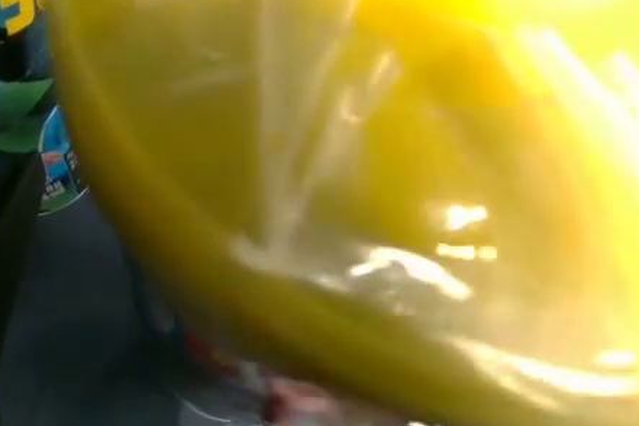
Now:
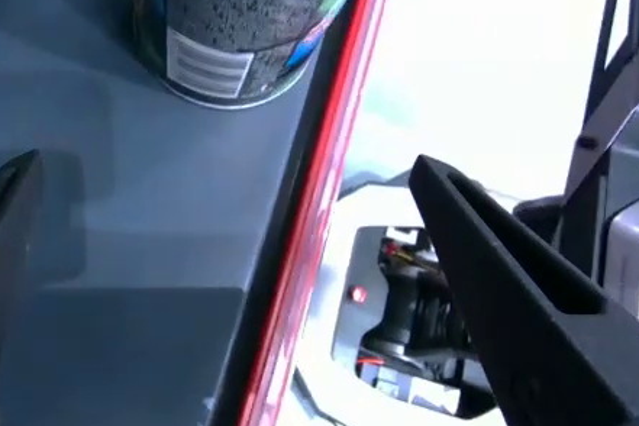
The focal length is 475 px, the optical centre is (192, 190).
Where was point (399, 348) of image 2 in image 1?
out of view
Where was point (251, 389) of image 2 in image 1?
out of view
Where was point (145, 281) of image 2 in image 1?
out of view
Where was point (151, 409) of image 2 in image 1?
out of view
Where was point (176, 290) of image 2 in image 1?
out of view
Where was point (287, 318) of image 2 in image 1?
out of view
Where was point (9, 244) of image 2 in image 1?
on the gripper
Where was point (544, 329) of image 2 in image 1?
on the gripper
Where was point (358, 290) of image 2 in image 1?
out of view
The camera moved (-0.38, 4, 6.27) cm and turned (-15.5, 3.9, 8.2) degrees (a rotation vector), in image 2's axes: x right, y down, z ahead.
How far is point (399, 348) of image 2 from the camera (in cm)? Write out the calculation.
In image 1: out of view, so can't triangulate
Estimated depth ≈ 91.8 cm
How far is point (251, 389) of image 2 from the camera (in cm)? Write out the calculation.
In image 1: out of view, so can't triangulate
Estimated depth ≈ 15.4 cm
